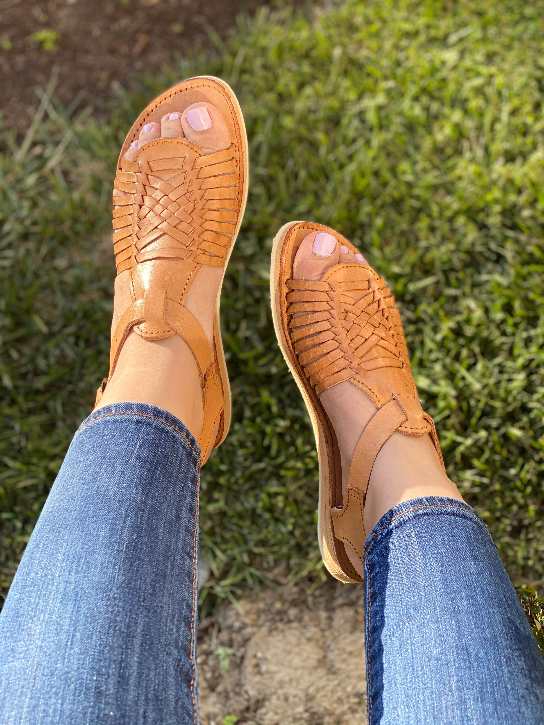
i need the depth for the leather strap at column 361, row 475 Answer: 0.395 m.
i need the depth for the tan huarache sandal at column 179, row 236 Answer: 0.450 m.
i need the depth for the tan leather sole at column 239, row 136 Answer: 0.479 m.
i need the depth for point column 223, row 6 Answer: 0.589 m.
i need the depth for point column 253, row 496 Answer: 0.478 m.
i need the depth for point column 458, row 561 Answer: 0.336 m.
